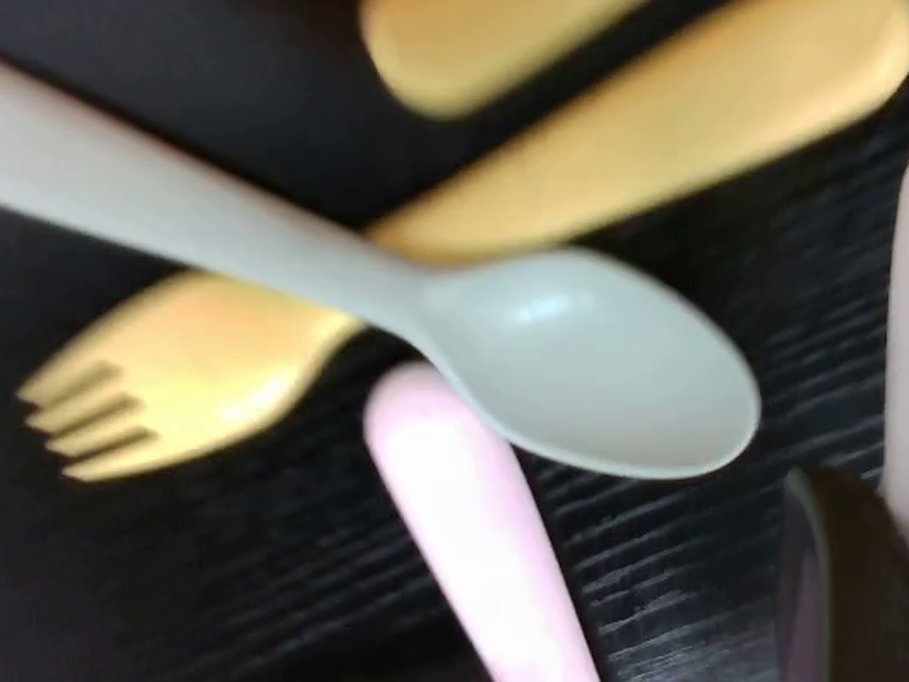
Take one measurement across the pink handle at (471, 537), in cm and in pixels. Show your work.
Physical span ≈ 2.1 cm
Endpoints: (427, 560), (534, 506)
Span in the image = √((534 − 427)² + (560 − 506)²) = 120 px
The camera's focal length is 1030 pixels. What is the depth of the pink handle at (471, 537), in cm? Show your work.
Depth = focal length × physical span ÷ span in the image = 1030 × 2.1 ÷ 120 = 18.0 cm
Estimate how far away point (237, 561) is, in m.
0.190
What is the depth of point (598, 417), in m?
0.176
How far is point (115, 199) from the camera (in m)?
0.179
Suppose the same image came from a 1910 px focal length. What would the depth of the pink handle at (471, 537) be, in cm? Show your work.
Depth = focal length × physical span ÷ span in the image = 1910 × 2.1 ÷ 120 = 33.4 cm
